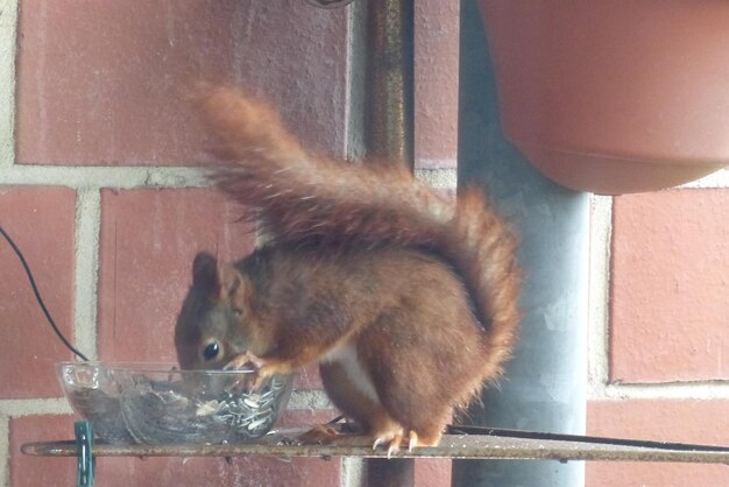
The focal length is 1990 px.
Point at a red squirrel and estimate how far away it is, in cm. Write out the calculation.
Position in the image: (353, 280)
Endpoints: (196, 105), (496, 378)
Size in the image = sqrt((496 - 196)^2 + (378 - 105)^2) = 406 px
Actual size: about 21.0 cm
Depth = focal length * actual size / size in the image = 1990 * 21.0 / 406 = 102.9 cm
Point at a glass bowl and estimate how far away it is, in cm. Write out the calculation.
Position in the image: (172, 402)
Endpoints: (65, 395), (282, 409)
Size in the image = sqrt((282 - 65)^2 + (409 - 395)^2) = 217 px
Actual size: about 10.8 cm
Depth = focal length * actual size / size in the image = 1990 * 10.8 / 217 = 99.0 cm
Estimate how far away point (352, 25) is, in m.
1.12
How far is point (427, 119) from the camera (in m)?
1.13
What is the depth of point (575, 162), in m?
0.95
